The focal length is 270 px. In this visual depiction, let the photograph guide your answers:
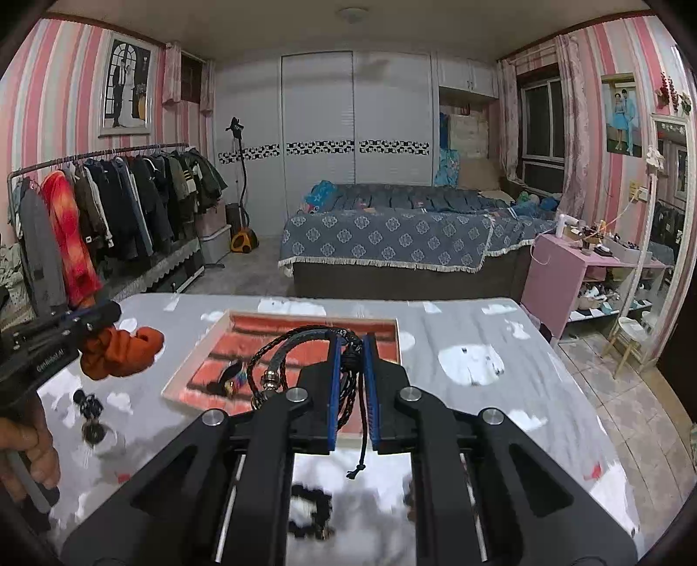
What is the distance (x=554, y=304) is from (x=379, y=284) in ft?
3.828

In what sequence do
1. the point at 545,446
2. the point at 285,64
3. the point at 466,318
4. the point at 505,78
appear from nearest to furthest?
the point at 545,446 < the point at 466,318 < the point at 505,78 < the point at 285,64

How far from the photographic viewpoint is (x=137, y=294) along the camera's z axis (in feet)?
1.979

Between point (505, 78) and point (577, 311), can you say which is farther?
point (505, 78)

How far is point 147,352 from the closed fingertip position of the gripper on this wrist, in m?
0.200

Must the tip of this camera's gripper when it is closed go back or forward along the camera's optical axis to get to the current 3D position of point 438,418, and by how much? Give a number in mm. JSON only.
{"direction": "back", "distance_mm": 66}

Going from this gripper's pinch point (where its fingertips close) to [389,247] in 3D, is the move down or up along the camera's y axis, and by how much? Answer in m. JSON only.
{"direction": "up", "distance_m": 0.210}

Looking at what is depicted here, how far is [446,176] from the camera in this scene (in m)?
3.210

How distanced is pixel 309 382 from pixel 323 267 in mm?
1526

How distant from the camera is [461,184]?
320.5cm

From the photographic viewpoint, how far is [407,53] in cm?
252.2

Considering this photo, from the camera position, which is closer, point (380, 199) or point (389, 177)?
point (380, 199)

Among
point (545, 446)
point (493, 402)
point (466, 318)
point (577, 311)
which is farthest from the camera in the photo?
point (577, 311)

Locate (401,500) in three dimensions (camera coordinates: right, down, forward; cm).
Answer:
(5.5, 23.1, 20.2)

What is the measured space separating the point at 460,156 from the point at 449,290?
2.462 m

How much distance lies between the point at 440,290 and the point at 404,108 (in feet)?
8.374

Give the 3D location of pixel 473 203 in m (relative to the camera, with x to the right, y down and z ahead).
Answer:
(1.326, -0.785, 2.561)

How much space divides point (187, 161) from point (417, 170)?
2698mm

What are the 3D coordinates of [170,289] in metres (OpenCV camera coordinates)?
(-1.546, 0.105, 1.972)

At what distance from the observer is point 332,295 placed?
167.9 cm

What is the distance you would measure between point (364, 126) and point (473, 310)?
10.449ft

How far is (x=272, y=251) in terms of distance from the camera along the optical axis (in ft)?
10.259

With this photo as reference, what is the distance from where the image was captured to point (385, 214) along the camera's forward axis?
59.85 inches

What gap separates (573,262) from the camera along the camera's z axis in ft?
3.752

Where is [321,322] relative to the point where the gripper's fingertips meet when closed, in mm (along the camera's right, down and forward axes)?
(-49, 45, 351)

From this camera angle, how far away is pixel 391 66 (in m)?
2.627

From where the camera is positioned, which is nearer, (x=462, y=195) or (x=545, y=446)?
(x=545, y=446)
